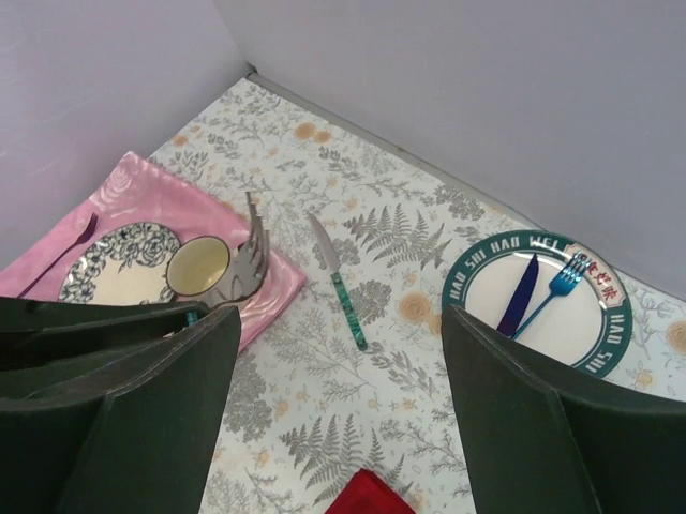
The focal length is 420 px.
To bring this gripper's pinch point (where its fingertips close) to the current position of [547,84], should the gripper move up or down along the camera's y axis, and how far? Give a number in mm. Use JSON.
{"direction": "up", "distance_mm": 189}

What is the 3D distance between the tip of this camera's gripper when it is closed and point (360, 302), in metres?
0.41

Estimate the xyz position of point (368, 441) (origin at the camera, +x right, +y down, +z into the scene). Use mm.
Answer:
(28, 201, 467)

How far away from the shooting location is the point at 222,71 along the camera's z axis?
0.86 meters

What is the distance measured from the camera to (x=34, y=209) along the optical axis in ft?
2.46

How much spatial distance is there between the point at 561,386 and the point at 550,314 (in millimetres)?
446

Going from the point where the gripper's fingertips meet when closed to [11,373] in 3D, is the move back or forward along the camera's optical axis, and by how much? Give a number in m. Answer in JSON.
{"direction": "forward", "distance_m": 0.036}

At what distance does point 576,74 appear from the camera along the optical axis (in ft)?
1.22

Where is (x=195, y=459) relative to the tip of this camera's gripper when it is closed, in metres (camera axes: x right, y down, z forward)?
(-0.036, 0.031, -0.043)

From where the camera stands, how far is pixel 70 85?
0.69m

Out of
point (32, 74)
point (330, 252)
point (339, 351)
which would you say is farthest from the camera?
point (32, 74)

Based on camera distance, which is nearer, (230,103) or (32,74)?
(32,74)

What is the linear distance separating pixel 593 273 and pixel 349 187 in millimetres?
349

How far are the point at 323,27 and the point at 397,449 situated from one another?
1.837 feet

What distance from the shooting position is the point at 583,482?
63mm

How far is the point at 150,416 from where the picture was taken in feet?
0.27

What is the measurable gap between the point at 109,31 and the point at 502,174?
662 mm

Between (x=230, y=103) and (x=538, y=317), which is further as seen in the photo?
(x=230, y=103)

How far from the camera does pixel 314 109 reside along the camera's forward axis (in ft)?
2.49

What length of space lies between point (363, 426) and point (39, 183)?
0.69 metres

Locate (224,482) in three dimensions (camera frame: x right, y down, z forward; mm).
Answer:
(-137, 255, 482)

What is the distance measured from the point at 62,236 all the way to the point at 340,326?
54.5 centimetres

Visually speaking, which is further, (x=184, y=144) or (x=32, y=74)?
(x=184, y=144)

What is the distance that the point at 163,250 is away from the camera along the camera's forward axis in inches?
25.96

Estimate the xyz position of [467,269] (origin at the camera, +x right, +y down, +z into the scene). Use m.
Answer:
(0.154, 0.009, 0.522)

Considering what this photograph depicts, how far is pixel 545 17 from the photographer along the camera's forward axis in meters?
0.35

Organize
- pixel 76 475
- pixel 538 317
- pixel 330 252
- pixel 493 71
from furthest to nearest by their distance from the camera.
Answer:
pixel 330 252, pixel 538 317, pixel 493 71, pixel 76 475
